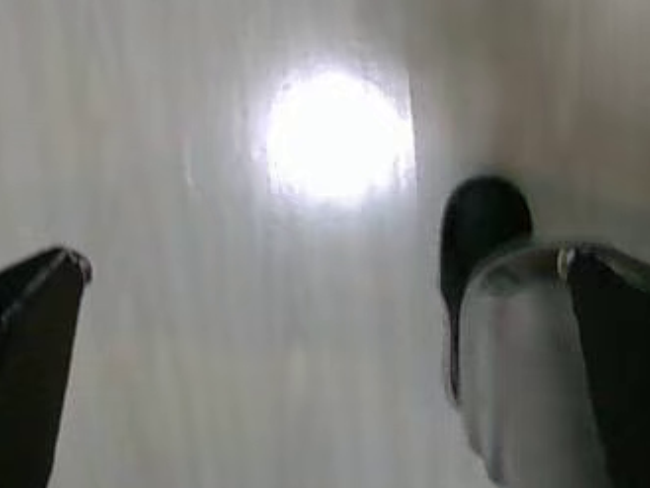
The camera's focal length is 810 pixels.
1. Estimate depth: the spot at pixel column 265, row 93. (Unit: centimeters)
61.0 centimeters.
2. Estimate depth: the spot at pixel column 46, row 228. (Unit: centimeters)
66.0 centimeters.
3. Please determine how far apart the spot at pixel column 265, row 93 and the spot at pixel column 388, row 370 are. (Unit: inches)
9.3 inches.
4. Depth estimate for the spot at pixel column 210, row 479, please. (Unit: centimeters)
68.4 centimeters.
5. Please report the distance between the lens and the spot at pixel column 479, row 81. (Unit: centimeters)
59.2 centimeters.
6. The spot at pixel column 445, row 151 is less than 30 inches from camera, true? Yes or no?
Yes.
